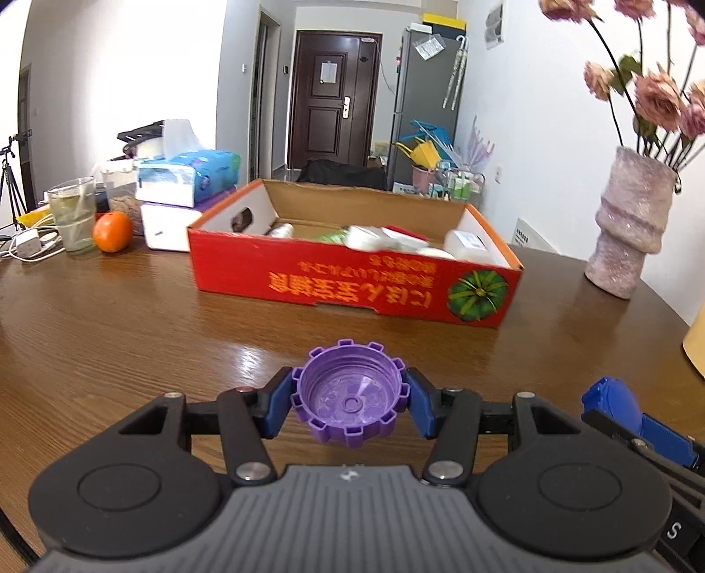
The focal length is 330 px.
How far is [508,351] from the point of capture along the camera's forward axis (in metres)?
0.287

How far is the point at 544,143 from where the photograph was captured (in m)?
1.111

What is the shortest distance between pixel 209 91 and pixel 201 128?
310 millimetres

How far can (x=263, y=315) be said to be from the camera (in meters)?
0.300

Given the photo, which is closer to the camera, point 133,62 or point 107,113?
point 133,62

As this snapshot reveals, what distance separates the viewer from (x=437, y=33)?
2.150m

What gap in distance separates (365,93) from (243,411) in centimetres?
467.5

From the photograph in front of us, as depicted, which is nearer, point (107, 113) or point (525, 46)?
point (525, 46)

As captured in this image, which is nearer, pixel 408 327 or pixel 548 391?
pixel 548 391

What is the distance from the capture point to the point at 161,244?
0.391 m

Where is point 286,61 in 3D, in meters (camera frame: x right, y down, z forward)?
(-0.850, -3.036, 3.461)

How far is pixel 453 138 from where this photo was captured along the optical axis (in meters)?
2.583

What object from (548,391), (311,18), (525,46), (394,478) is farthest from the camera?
(311,18)

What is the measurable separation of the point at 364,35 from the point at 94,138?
3529mm

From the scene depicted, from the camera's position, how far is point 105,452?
53 mm

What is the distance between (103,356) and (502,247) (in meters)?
0.408

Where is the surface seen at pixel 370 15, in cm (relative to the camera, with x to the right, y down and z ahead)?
(25.9, -369.6, 321.3)

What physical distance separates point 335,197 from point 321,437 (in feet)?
1.343

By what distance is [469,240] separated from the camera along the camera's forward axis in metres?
0.336

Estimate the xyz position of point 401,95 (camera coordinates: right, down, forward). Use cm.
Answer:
(43.1, -171.0, 246.0)

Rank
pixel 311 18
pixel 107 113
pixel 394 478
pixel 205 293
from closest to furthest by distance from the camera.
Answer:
pixel 394 478, pixel 205 293, pixel 107 113, pixel 311 18

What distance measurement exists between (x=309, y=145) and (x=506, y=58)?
10.928 ft

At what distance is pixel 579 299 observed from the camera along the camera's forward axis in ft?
1.302
